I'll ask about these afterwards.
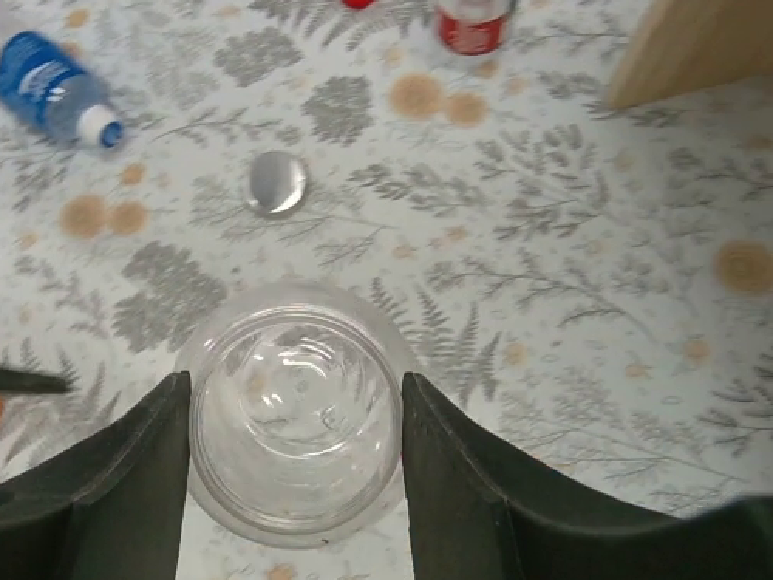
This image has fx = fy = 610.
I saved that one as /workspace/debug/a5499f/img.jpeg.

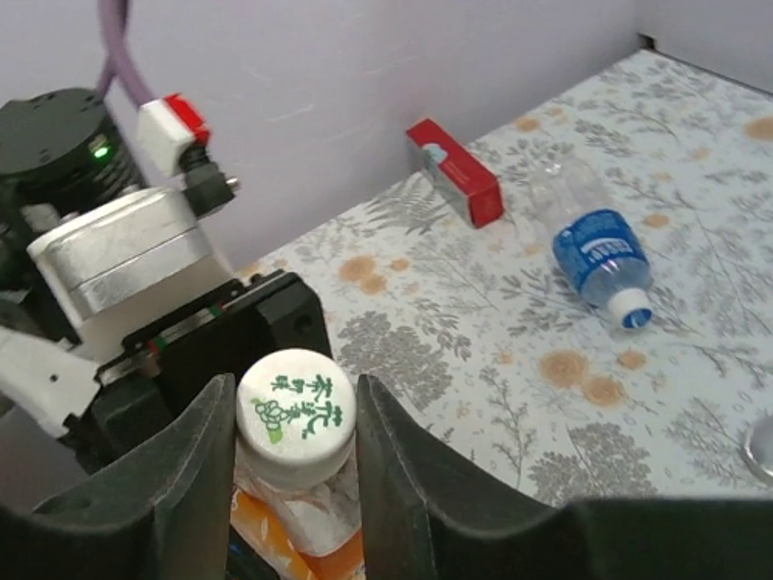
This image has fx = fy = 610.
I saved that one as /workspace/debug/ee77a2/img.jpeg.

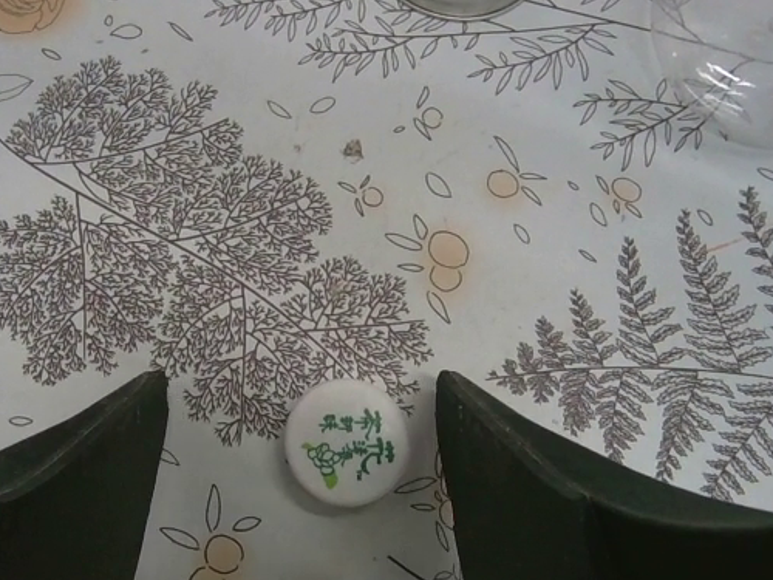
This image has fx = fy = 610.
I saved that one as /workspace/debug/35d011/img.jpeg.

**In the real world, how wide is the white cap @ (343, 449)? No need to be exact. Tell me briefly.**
29mm or so.

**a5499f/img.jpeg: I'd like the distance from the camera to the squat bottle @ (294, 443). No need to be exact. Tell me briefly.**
About 150mm from the camera.

